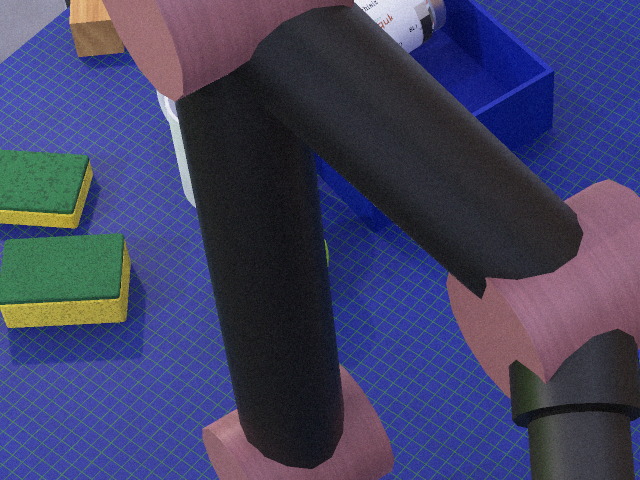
### Distance to the cube at [93, 29] exceeds distance to the spot at pixel [472, 406] by how much?
0.8 feet

### The sponge at [64, 280] is how far from the camera?
5.0 feet

### Calculate the distance from the sponge at [64, 280] to the cube at [93, 29].
1.0 feet

